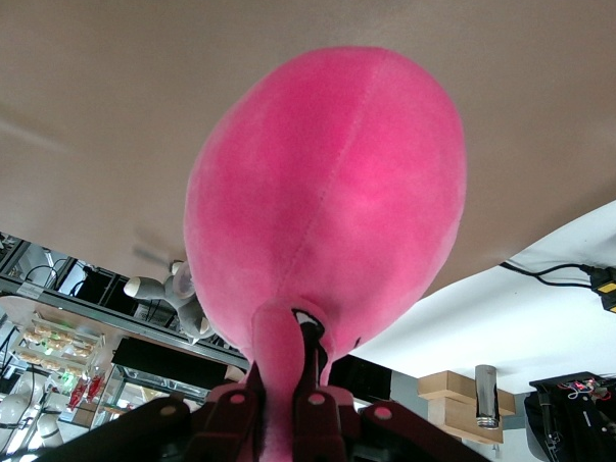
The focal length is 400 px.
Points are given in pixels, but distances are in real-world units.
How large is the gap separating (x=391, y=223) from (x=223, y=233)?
74mm

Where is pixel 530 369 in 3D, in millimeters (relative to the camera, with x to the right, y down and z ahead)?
(668, 417, 1165)

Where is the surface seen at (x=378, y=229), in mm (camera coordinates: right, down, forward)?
(30, 0, 171)

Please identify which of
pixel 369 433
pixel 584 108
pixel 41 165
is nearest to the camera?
pixel 369 433

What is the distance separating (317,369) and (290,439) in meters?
0.027

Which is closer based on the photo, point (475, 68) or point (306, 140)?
point (306, 140)

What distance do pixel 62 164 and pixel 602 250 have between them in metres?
0.973

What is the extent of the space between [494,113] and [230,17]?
13.42 inches

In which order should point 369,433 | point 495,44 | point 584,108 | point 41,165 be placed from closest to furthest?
point 369,433 → point 495,44 → point 584,108 → point 41,165

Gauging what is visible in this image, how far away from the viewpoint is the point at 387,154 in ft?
0.586

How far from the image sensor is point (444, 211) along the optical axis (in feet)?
0.622

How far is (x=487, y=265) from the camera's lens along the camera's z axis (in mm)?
760

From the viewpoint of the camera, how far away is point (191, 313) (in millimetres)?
985

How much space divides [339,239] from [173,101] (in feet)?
1.606

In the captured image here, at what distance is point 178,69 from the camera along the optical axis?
1.719 feet

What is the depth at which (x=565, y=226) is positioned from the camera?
64.3 centimetres

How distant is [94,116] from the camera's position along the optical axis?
0.616 metres

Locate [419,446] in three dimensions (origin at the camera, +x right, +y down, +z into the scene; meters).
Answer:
(0.028, 0.053, 0.096)

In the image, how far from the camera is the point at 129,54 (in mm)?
517

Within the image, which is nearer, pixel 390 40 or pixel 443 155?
pixel 443 155

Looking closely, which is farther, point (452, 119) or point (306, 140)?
point (452, 119)

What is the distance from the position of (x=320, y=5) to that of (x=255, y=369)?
1.359ft

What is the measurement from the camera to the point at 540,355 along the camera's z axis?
1063mm
